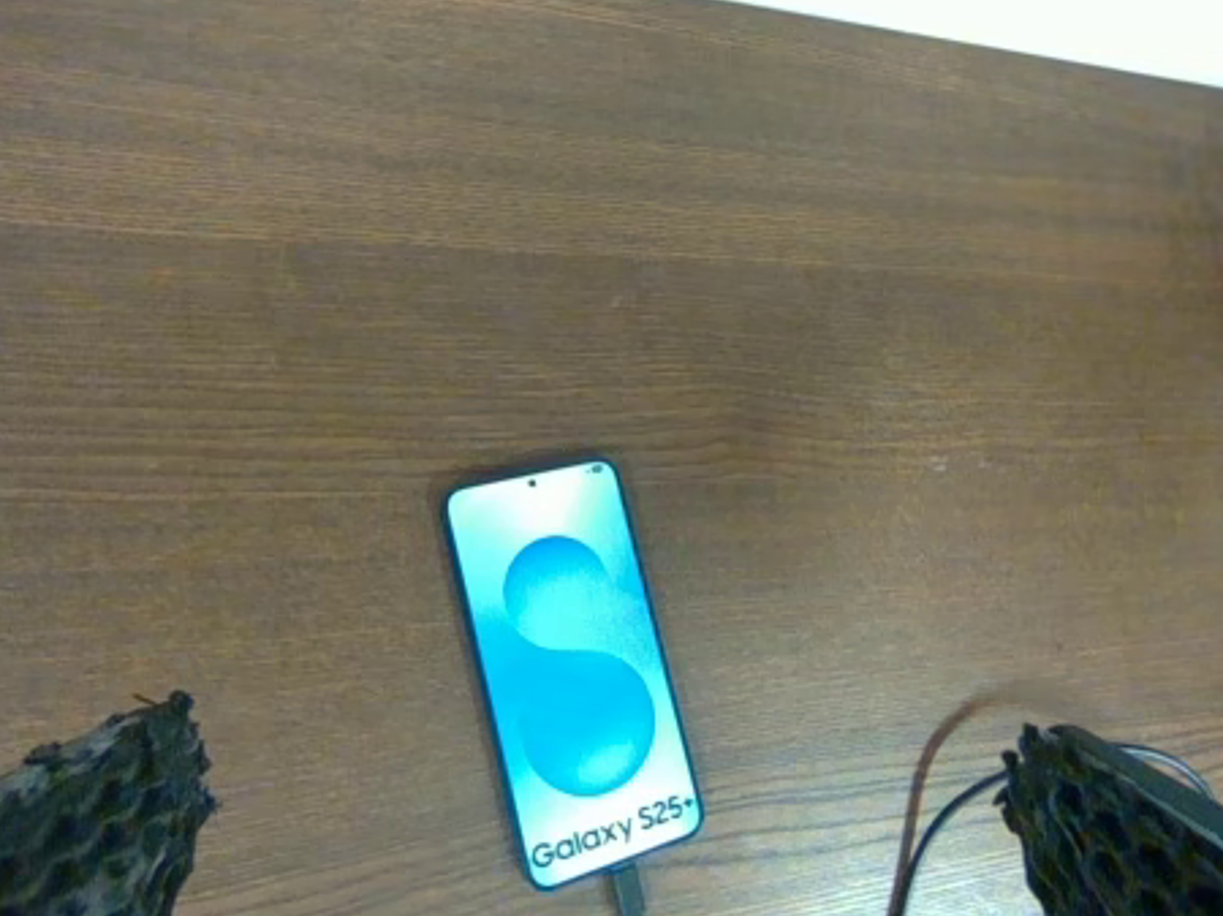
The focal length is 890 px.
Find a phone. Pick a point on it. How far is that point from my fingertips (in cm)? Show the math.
Where the fingertips would meet: at (614, 765), depth ≈ 9.5 cm
Phone: at (553, 583), depth ≈ 35.4 cm
Forward = object depth − fingertip depth = 35.4 − 9.5 = 25.9 cm
Right of the fingertips ≈ -2.7 cm
Down from the fingertips ≈ 1.8 cm
Straight-line distance = √(forward² + right² + down²) = √(25.9² + (-2.7)² + 1.8²) = 26.1 cm
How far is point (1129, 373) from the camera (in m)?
0.504
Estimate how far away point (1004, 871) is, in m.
0.408
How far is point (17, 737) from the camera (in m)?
0.291
